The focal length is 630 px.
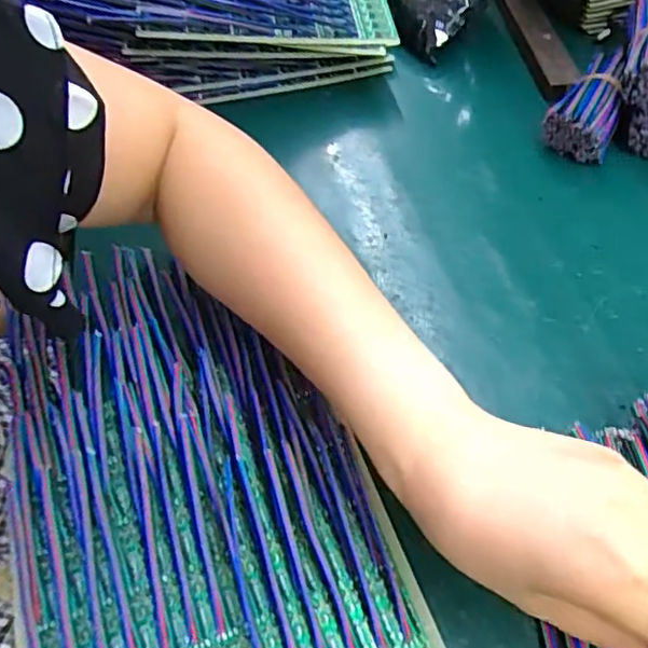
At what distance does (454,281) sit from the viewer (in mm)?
381

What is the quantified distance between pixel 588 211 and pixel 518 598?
278 mm

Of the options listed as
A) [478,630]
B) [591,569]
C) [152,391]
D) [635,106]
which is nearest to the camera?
[591,569]

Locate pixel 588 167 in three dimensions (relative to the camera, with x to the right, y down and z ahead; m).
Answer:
(0.195, -0.115, 0.444)

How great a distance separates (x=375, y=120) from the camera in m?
0.49

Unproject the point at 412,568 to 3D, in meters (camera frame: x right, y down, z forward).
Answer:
(0.041, 0.110, 0.289)

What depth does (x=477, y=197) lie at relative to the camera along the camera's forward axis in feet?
1.39

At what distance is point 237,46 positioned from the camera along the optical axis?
0.47 meters

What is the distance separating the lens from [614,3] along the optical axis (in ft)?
1.73

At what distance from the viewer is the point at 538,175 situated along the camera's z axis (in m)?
0.44

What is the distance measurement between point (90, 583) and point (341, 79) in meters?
0.41

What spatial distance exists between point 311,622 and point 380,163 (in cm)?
30.5

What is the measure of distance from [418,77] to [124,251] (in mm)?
291

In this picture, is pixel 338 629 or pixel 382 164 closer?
pixel 338 629

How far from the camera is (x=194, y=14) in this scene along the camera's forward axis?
440 millimetres

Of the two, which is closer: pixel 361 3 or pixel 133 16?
pixel 133 16

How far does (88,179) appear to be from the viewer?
271mm

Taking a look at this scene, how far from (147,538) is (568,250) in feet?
0.97

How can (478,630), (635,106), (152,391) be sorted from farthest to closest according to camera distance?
(635,106)
(152,391)
(478,630)

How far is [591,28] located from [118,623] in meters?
0.57

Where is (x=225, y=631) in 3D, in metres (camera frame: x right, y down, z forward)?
(-0.041, 0.130, 0.279)

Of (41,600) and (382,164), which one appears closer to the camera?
(41,600)

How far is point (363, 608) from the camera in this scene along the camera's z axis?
281mm
